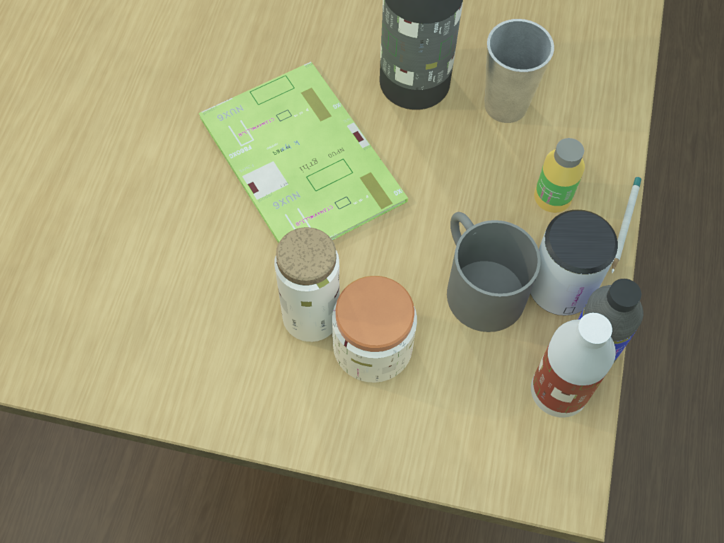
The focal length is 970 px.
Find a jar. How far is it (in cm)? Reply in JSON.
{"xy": [307, 282], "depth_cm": 91.2}
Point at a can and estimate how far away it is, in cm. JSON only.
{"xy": [573, 261], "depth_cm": 96.6}
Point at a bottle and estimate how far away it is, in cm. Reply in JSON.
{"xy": [573, 365], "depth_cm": 90.0}
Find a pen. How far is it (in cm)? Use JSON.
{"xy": [626, 220], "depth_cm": 110.5}
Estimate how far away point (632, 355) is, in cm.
197.8
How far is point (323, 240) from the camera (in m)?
0.925
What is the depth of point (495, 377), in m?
1.026
